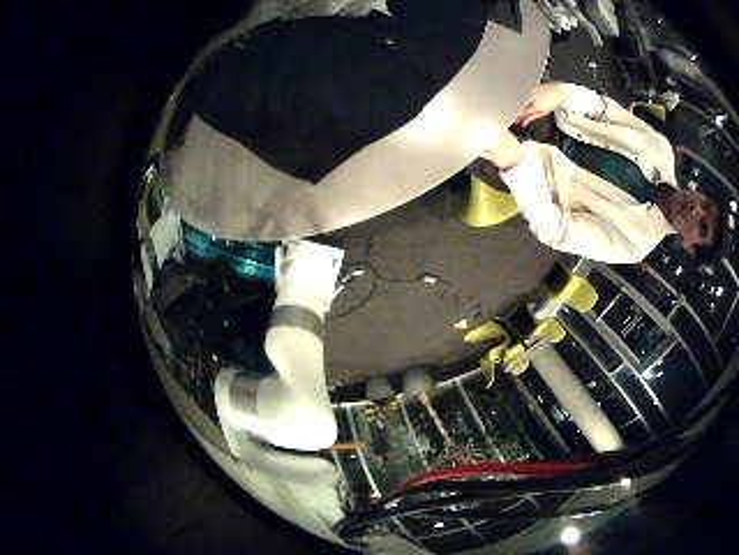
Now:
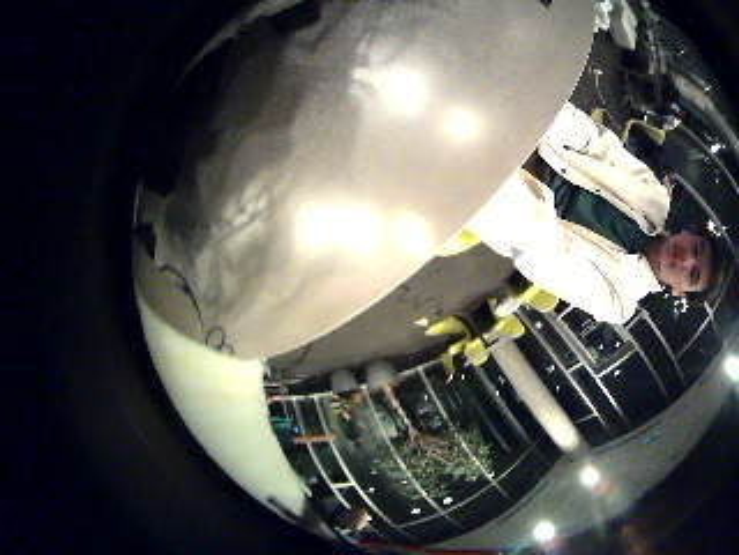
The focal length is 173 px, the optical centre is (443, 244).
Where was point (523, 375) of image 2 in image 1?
[564, 382]
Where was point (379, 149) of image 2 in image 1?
[472, 85]
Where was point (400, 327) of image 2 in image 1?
[439, 330]
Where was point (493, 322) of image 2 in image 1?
[532, 327]
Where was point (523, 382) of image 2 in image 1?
[564, 390]
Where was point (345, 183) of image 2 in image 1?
[461, 94]
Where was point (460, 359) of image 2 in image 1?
[500, 365]
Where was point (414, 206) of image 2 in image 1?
[483, 110]
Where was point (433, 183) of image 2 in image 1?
[489, 102]
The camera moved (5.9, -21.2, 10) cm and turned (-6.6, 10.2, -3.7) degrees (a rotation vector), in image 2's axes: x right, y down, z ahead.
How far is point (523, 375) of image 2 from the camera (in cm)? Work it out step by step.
Match in image 1: (564, 382)
Lens distortion: too large to triangulate
Depth by eye ≈ 256.7 cm
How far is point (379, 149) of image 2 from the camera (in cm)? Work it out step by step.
Match in image 1: (472, 85)
Lens distortion: too large to triangulate
Depth by eye ≈ 8.0 cm
